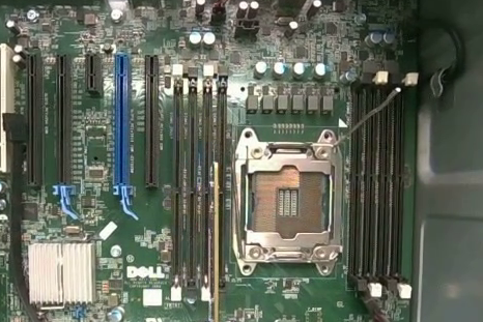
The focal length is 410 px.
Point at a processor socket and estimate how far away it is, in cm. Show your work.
Position in the image: (289, 182)
Edges: (286, 262), (288, 143)
Size in the image = √((288 − 286)² + (262 − 143)²) = 119 px
Real size ≈ 8.4 cm
Distance = focal length × real size ÷ size in the image = 410 × 8.4 ÷ 119 = 28.9 cm
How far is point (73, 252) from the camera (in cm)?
28.5
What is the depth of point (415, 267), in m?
0.289
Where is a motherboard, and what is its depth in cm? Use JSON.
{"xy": [203, 186], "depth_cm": 28.7}
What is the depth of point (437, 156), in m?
0.272
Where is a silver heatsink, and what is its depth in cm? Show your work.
Position in the image: (61, 267)
Edges: (29, 274), (94, 274)
Size in the image = 94 − 29 = 65 px
Real size ≈ 4.6 cm
Distance = focal length × real size ÷ size in the image = 410 × 4.6 ÷ 65 = 29.0 cm
